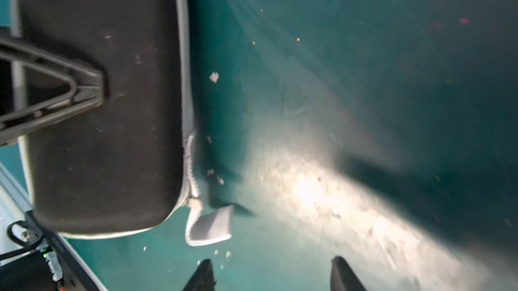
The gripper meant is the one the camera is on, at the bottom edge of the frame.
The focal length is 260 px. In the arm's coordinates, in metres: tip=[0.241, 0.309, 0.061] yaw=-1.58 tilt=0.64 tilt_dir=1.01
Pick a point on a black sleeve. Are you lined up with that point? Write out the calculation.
Black sleeve: at (103, 72)
Where the gripper would land if it went straight down: (318, 227)
Offset right in the image ≈ -0.097 m
Offset up in the image ≈ 0.074 m
Image right, in the arm's axes = (cos(yaw), sin(yaw)) = (cos(-1.58), sin(-1.58)) = (-0.009, -1.000)
Image up, in the arm's axes = (-sin(yaw), cos(yaw)) = (1.000, -0.009)
Move = offset right * image right + offset up * image up = -0.097 * (-0.009, -1.000) + 0.074 * (1.000, -0.009) = (0.075, 0.096) m
New position = tip + move = (0.241, 0.309) + (0.075, 0.096) = (0.316, 0.405) m
Distance to move = sqrt(0.075^2 + 0.096^2) = 0.122 m
Lined up (within 0.02 m)? 0.122 >= 0.02, so no
